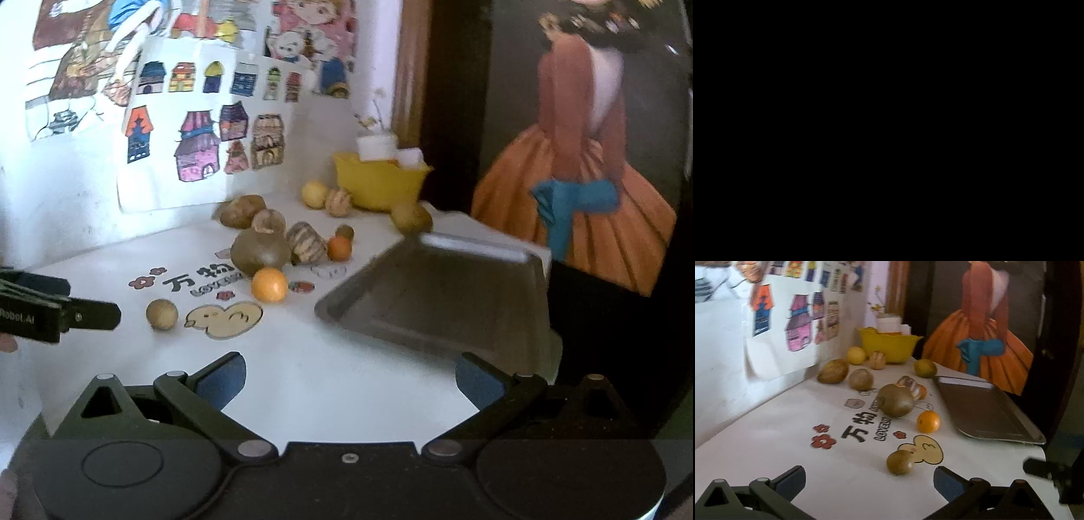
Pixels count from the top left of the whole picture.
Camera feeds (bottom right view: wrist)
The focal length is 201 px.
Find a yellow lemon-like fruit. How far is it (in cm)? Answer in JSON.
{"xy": [856, 356], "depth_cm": 56.2}
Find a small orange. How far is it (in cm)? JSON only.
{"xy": [927, 422], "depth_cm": 28.1}
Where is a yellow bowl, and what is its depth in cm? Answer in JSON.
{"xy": [889, 347], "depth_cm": 57.8}
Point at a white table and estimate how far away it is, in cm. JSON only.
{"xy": [759, 437], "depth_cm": 23.1}
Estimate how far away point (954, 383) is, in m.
0.521
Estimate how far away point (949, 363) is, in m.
0.927
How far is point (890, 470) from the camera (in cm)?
20.6
